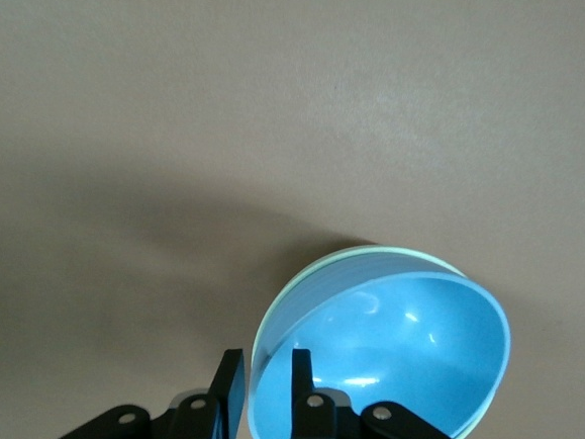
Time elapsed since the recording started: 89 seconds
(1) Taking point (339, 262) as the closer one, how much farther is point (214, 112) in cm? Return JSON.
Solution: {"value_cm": 3.2}
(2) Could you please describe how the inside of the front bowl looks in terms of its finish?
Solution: Smooth and glossy, with bright reflections
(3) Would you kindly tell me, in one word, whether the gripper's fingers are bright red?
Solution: Black
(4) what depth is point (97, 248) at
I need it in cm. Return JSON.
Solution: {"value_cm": 24.6}
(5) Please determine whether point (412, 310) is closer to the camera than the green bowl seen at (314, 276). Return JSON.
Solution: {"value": false}
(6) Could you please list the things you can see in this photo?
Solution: Nested bowls and a black gripper are in view against a plain surface.
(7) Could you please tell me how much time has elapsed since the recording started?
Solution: 89 seconds
